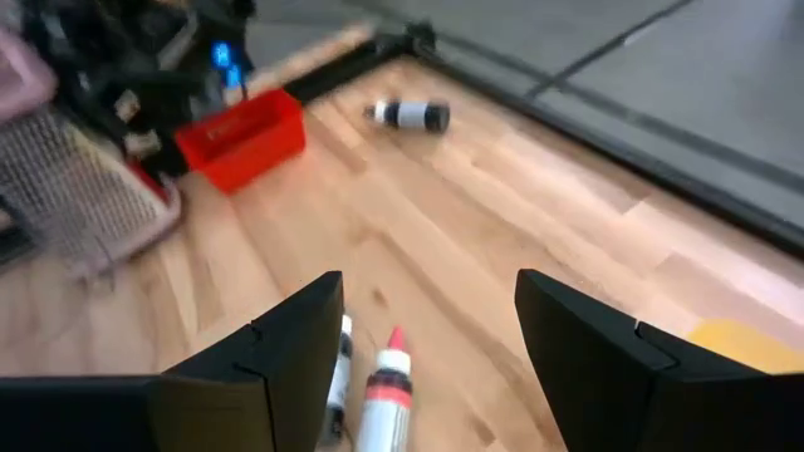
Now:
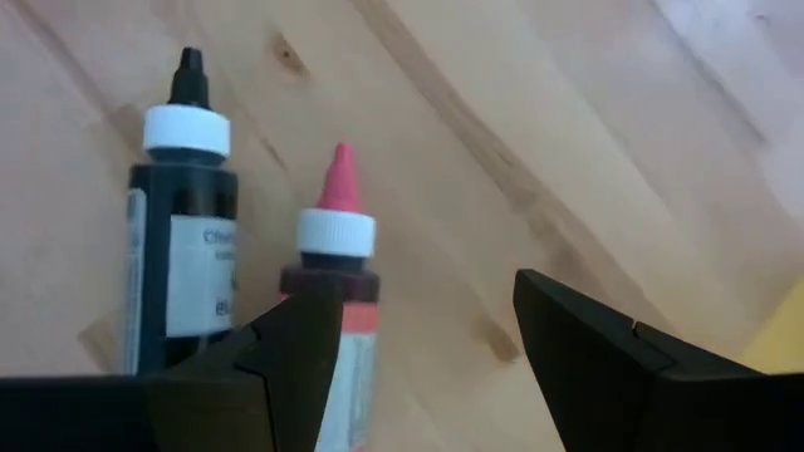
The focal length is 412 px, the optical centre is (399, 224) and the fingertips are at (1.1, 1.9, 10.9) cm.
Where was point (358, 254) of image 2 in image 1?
[403, 372]
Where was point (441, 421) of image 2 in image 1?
out of view
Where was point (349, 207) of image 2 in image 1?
[399, 351]
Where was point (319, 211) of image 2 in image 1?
[385, 350]
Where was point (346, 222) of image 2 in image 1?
[397, 355]
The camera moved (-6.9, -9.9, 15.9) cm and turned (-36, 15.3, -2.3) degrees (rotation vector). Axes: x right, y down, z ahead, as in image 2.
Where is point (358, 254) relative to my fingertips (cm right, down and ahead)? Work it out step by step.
Same point in image 1: (403, 372)
Lens distortion: small
Without the rotation = (403, 372) rotated by (36, -15.3, 2.3) degrees = (287, 100)
Parallax in y = 100 − 254 = -154 px
Pixels from centre = 100 − 224 = -124 px
Depth = (focal length × move down − pixels from centre × move ahead) / parallax = (412 × (-9.9) − (-124) × 15.9) / (-154) = (-4078.8 − (-1971.6)) / (-154) = -2107.2 / (-154) = 13.7 cm
Right of the camera = (x − centre x) × depth / focal length = (358 − 399) × 13.7 / 412 = -1.4 cm
Down from the camera = (y − centre y) × depth / focal length = (254 − 224) × 13.7 / 412 = 1.0 cm
From the fingertips = (right, down, depth) − fingertips = (-1.4, 1.0, 13.7) − (1.1, 1.9, 10.9) = (-2.5, -0.9, 2.8) cm
Between the fingers? no
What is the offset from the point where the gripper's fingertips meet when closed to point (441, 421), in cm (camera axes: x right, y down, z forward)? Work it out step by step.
Same point in image 1: out of view, so can't triangulate
Depth by eye ≈ 16.2 cm
Right of the camera = (x − centre x) × depth / focal length = (441 − 399) × 16.2 / 412 = 1.7 cm
Down from the camera = (y − centre y) × depth / focal length = (421 − 224) × 16.2 / 412 = 7.7 cm
From the fingertips = (right, down, depth) − fingertips = (1.7, 7.7, 16.2) − (1.1, 1.9, 10.9) = (0.6, 5.8, 5.3) cm
Between the fingers? no
